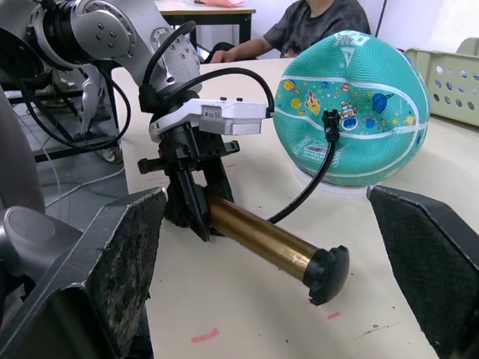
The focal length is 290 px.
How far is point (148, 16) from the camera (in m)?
0.27
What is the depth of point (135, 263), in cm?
7.4
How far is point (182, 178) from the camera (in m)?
0.27
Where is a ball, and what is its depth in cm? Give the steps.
Location: (352, 74)
Opposite edges: (290, 155), (413, 67)
Size in the image = √((413 - 290)² + (155 - 67)²) = 151 px
Actual size ≈ 15.0 cm
Depth = focal length · actual size / size in the image = 290 · 15.0 / 151 = 28.8 cm
